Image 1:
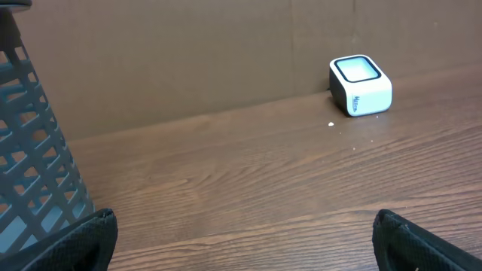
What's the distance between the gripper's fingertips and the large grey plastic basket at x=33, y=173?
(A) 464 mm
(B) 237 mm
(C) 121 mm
B
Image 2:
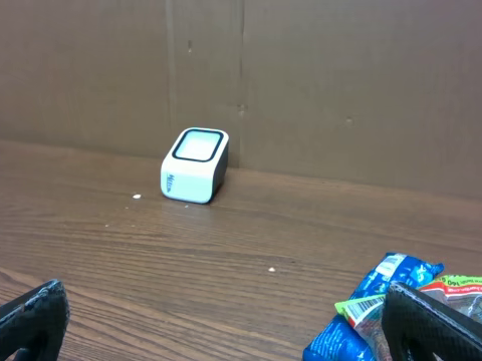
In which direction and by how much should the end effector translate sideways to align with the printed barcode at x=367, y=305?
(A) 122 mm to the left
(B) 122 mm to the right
B
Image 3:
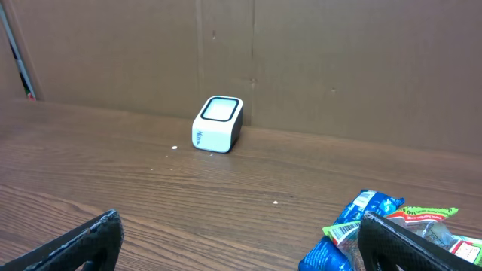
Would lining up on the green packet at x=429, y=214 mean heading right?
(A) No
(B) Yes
B
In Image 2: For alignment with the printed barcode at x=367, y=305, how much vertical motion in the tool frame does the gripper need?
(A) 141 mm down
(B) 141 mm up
A
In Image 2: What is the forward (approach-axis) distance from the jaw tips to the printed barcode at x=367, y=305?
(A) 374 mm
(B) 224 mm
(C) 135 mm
C
